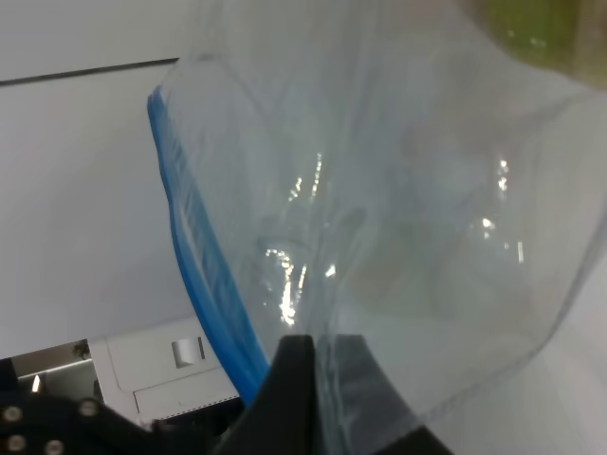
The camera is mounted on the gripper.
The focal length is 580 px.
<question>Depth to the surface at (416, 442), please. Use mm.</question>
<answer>The surface at (416, 442) sits about 81 mm away.</answer>
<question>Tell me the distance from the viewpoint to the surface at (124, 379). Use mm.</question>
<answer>Its depth is about 1637 mm.</answer>
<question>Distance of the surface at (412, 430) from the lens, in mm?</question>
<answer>About 84 mm from the camera.</answer>
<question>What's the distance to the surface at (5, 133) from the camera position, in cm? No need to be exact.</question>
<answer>Looks like 60 cm.</answer>
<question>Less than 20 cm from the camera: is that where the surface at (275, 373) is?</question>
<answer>yes</answer>
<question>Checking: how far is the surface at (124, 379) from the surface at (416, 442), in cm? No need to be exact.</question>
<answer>It comes to 169 cm.</answer>
